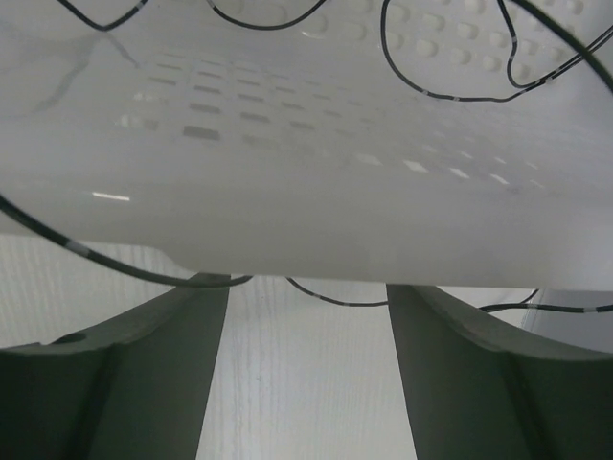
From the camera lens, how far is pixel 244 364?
192 millimetres

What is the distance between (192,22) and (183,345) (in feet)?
0.36

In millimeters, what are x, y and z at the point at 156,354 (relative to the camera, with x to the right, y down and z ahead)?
(-33, 26, 82)

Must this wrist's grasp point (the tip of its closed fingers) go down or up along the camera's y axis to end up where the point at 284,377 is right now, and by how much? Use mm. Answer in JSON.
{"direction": "down", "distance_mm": 59}

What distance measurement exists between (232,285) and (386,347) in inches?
3.80

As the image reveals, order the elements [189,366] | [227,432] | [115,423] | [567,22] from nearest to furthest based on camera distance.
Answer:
[115,423] → [189,366] → [567,22] → [227,432]

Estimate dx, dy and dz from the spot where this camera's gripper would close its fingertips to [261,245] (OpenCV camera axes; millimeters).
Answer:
(-6, -16, -89)

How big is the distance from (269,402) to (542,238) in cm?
17.4

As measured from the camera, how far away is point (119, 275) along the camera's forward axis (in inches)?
6.33

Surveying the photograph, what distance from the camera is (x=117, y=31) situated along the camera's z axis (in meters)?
0.13

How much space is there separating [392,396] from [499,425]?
0.17m

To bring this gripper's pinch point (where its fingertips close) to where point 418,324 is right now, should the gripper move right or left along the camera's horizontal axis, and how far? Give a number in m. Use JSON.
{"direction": "right", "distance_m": 0.033}

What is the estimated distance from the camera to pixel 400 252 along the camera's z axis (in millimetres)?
66

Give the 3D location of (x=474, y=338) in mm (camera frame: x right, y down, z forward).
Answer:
(35, 22, 78)

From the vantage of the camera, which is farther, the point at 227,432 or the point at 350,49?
the point at 227,432

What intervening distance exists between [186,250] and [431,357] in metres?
0.07

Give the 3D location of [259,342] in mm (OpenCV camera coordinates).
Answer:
(-25, 54, 190)

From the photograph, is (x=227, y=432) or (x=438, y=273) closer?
(x=438, y=273)

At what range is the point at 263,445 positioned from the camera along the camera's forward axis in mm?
214

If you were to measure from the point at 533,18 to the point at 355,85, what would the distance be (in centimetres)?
8.6

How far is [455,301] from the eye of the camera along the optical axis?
4.13 inches

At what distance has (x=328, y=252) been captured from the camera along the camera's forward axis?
0.06 m

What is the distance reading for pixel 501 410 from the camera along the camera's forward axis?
62mm

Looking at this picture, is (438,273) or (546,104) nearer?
(438,273)

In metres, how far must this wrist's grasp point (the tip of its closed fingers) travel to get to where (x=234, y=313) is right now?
0.05

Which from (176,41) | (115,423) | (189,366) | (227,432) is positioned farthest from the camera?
(227,432)

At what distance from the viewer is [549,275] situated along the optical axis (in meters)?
0.08
